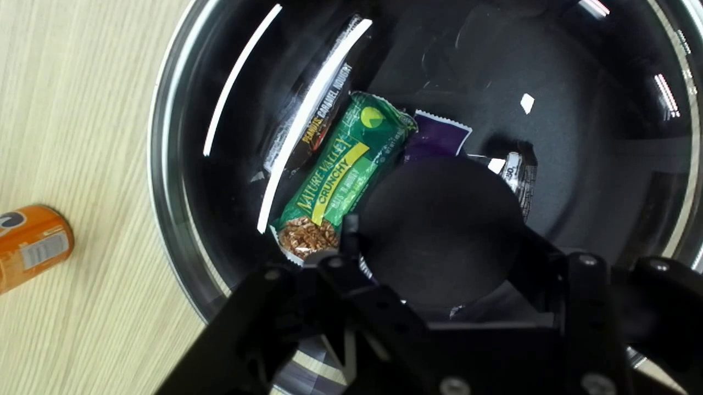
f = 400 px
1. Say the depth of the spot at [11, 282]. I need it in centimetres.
30.4
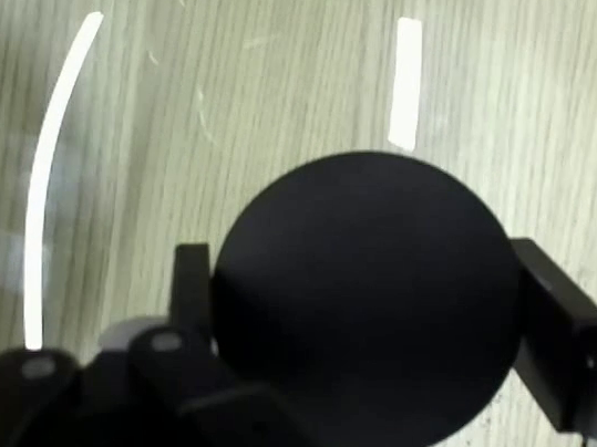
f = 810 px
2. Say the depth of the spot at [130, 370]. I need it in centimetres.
11.8
